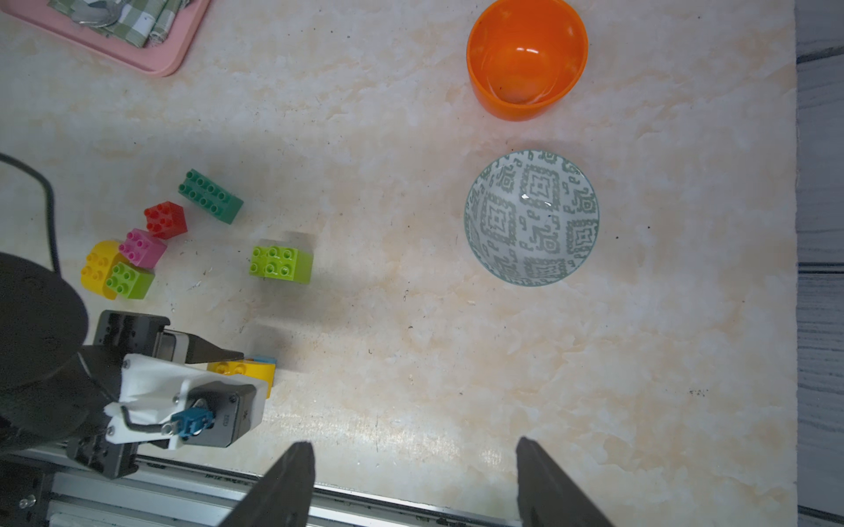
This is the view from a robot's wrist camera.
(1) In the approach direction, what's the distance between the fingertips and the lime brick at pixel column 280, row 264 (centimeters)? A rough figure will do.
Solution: 22cm from the fingertips.
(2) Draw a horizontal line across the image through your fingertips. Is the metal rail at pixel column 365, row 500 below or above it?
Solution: The metal rail at pixel column 365, row 500 appears below the fingertips in the image.
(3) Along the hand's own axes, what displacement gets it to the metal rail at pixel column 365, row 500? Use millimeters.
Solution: Shift 56mm to the left, 247mm down and 120mm forward.
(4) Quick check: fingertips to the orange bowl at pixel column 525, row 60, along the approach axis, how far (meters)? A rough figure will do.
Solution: 0.31m or so.
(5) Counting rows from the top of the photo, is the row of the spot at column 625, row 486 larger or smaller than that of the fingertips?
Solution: The row number is larger for the spot at column 625, row 486.
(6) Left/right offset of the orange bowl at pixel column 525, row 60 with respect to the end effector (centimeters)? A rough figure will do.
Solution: It's 11cm to the right.
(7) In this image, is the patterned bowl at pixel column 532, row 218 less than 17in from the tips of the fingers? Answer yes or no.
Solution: Yes
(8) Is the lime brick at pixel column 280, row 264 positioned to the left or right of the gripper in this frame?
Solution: Looks like left.
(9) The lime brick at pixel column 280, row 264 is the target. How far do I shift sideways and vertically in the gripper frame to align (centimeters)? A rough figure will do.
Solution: The alignment correction needed for the lime brick at pixel column 280, row 264 in gripper coordinates is 14cm to the left and 4cm down.
